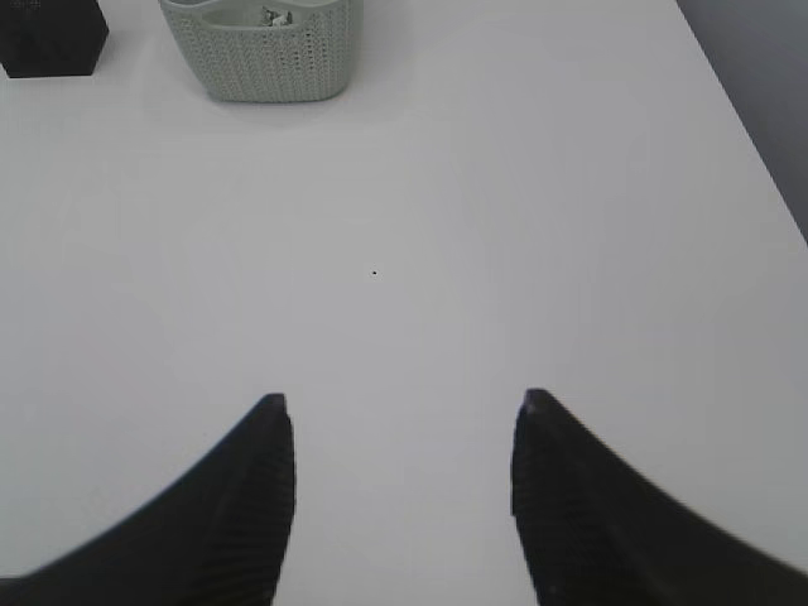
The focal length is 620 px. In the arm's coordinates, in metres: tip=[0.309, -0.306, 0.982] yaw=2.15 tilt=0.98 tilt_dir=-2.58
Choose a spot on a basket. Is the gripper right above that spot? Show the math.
Basket: pixel (245, 57)
Spot straight below the gripper: (385, 562)
Gap right in the image ≈ -0.105 m
Gap up in the image ≈ 0.351 m
Image right, in the arm's axes = (cos(yaw), sin(yaw)) = (cos(2.15), sin(2.15)) = (-0.547, 0.837)
Image up, in the arm's axes = (-sin(yaw), cos(yaw)) = (-0.837, -0.547)
Move = gap right · image right + gap up · image up = -0.105 · (-0.547, 0.837) + 0.351 · (-0.837, -0.547) = (-0.236, -0.280) m
New position = tip + move = (0.309, -0.306) + (-0.236, -0.280) = (0.073, -0.586) m
Length of the move = √((-0.236)² + (-0.280)²) = 0.366 m
Lined up (within 0.02 m)? 0.366 ≥ 0.02, so no
